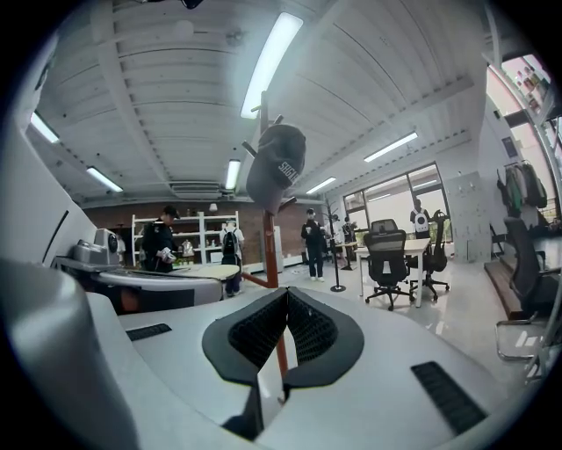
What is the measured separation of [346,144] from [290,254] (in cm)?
366.2

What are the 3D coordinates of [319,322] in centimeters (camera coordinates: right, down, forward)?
(2.0, 6.0, 7.0)

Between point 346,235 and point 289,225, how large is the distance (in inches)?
77.05

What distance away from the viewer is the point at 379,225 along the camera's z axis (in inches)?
52.68

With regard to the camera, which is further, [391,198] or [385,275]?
[391,198]

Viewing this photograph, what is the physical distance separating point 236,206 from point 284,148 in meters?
3.917

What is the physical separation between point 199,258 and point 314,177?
150.77 inches

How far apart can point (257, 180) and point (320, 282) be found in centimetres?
289.6

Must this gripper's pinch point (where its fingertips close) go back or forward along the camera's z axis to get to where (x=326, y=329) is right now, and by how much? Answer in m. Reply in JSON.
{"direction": "back", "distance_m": 0.043}

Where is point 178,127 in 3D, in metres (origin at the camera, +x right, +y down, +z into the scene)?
(-1.607, -1.445, 1.377)

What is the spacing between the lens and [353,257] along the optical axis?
3834 millimetres

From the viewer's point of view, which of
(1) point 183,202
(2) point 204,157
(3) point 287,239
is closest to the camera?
(2) point 204,157

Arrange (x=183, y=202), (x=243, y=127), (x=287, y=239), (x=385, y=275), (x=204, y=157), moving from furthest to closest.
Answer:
(x=287, y=239)
(x=183, y=202)
(x=204, y=157)
(x=243, y=127)
(x=385, y=275)

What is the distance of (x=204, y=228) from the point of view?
3.130m

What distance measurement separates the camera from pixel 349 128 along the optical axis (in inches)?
74.05

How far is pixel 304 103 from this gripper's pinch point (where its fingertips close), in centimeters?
214.5

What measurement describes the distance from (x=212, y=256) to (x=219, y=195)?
5.459ft

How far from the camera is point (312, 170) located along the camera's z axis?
11.122 feet

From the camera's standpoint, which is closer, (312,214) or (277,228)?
(312,214)

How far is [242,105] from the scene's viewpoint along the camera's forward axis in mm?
1044

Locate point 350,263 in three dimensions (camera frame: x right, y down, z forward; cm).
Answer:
(197.5, 118.2, 376.5)

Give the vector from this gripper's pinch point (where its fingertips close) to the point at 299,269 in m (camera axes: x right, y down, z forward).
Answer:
(0.436, 1.390, 4.046)

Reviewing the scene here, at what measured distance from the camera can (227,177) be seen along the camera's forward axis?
251.8 centimetres

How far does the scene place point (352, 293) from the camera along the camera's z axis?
1911 mm

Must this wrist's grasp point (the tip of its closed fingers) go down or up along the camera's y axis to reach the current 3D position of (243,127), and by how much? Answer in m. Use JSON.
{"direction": "up", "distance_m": 1.551}

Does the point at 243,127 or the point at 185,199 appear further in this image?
the point at 185,199

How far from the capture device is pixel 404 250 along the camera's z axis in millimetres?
1204
